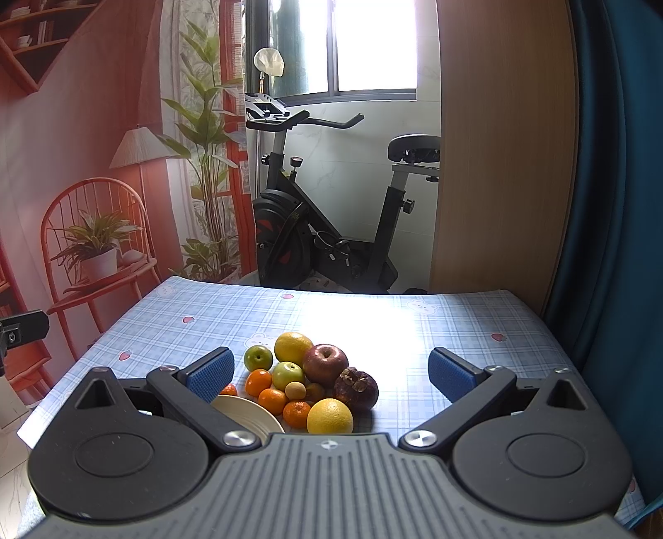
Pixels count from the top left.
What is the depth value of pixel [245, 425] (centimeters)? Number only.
36.2

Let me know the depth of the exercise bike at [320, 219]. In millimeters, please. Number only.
1284

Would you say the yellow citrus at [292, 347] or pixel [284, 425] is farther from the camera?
yellow citrus at [292, 347]

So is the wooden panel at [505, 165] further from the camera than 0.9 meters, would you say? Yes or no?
no

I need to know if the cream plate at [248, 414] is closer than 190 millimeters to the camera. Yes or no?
no

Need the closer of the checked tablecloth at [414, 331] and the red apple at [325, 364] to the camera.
red apple

